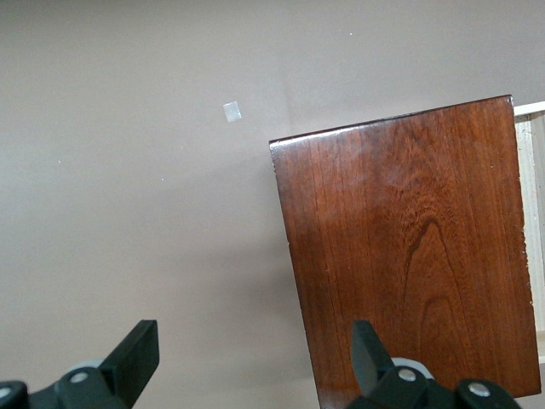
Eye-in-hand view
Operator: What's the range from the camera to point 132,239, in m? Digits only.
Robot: 0.584
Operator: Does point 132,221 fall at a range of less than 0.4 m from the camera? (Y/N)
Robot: N
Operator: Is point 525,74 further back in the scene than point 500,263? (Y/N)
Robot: Y
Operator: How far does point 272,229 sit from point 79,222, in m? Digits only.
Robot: 0.343
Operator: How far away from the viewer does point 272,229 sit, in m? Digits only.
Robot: 0.574
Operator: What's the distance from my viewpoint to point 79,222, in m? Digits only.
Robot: 0.583
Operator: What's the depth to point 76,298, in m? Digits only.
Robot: 0.602
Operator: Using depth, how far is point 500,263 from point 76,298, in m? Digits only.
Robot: 0.668
